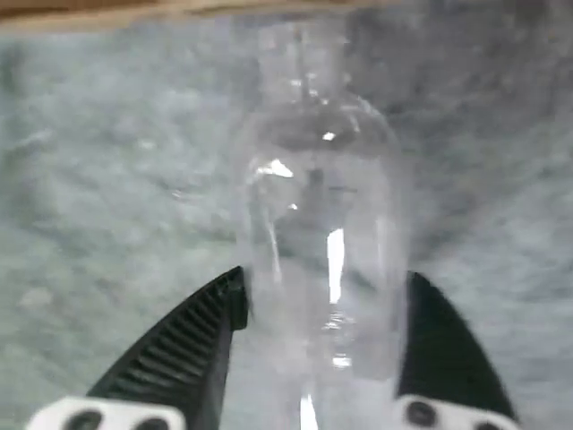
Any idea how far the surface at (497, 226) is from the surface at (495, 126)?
approx. 0.033 m
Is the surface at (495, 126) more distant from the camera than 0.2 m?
no
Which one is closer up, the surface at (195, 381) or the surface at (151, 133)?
the surface at (195, 381)
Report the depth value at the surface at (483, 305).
approx. 0.141 m
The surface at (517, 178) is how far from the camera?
approx. 0.124 m
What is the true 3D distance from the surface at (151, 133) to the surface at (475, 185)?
approx. 0.100 m
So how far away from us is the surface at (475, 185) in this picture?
approx. 0.125 m
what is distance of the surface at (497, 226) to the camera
approx. 0.131 m
